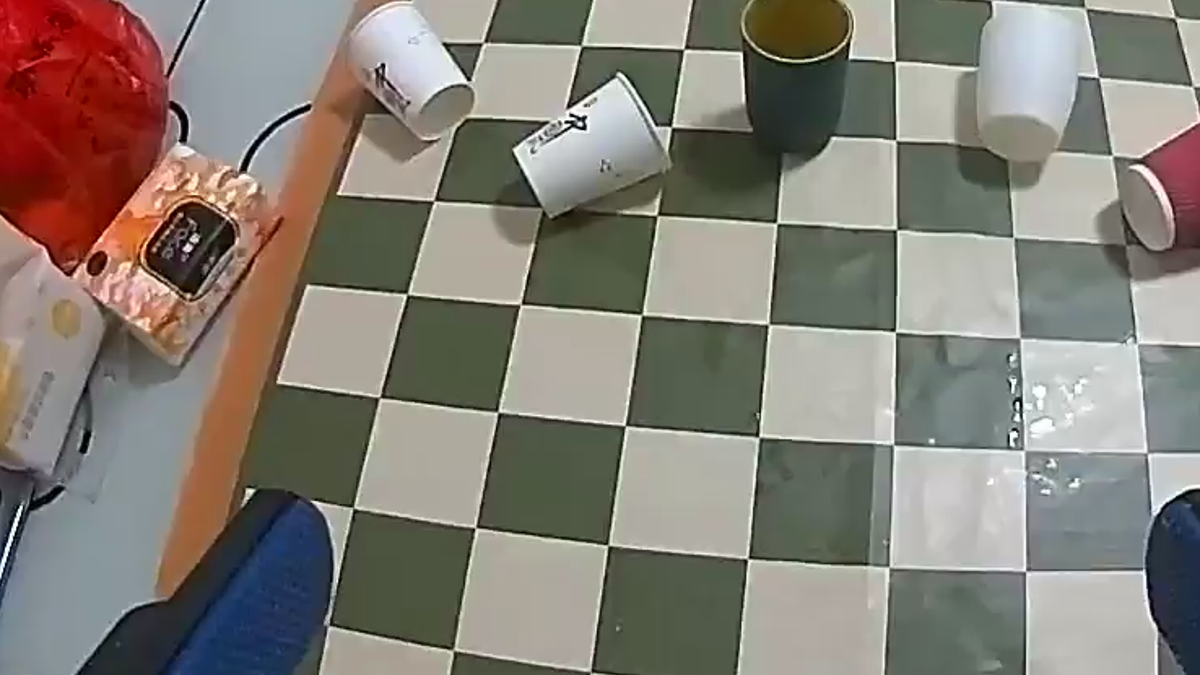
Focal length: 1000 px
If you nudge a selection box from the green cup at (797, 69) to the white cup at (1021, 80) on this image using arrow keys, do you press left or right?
right
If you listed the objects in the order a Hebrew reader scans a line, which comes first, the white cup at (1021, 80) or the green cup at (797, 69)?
the white cup
